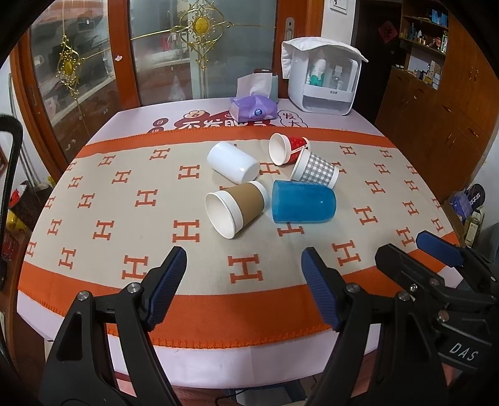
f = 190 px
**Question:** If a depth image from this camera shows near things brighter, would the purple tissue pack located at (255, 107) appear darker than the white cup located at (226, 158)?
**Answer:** Yes.

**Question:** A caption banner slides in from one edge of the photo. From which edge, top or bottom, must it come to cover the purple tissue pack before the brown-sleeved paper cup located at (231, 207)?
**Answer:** Top.

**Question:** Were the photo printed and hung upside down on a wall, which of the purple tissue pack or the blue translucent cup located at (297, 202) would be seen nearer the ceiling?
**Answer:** The blue translucent cup.

